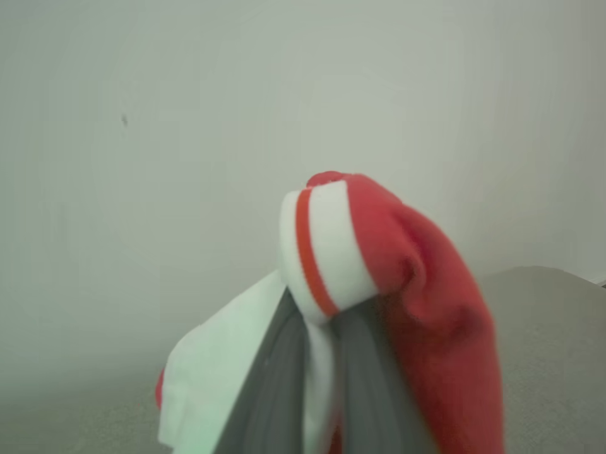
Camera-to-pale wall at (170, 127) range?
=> 40.4 cm
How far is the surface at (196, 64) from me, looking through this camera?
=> 39.6 cm
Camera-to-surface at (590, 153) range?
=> 71.6 cm
